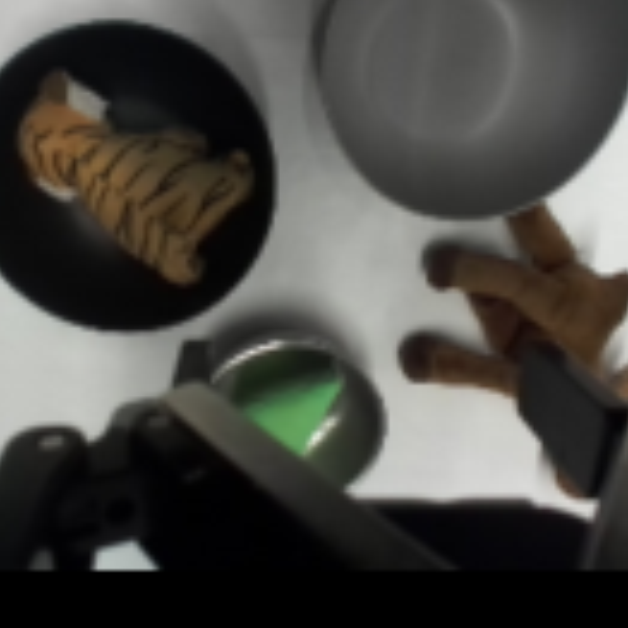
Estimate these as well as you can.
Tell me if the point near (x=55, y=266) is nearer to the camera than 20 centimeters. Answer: No.
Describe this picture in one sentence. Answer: A robot gripper is over a white surface with a striped stuffed toy on a dark round dish, a brown stuffed animal, a large grey round dish and a shiny metal container with something green in it.
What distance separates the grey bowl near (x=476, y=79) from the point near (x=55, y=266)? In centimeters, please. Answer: 29.6 centimeters.
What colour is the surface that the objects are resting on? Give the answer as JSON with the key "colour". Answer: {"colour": "white"}
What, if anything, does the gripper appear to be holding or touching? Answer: Possibly the shiny metal container
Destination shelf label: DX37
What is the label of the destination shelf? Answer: DX37
